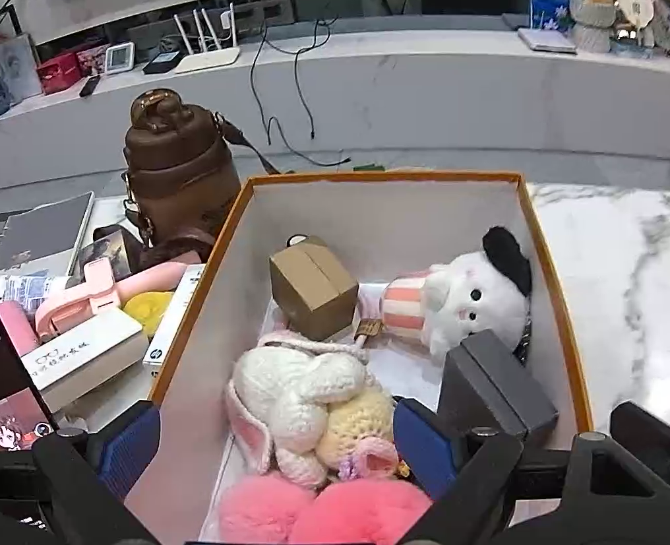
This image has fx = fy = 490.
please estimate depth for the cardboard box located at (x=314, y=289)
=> I'd estimate 35.3 centimeters.
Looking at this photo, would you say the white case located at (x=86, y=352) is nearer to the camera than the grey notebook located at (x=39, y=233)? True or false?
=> true
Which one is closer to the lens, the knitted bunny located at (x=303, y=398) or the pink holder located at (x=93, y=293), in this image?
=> It's the knitted bunny.
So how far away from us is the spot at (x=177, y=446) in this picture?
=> That's 25.2 centimeters.
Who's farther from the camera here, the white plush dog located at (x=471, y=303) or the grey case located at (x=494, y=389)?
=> The white plush dog lies farther out.
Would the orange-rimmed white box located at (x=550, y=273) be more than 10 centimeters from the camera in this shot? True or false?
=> true
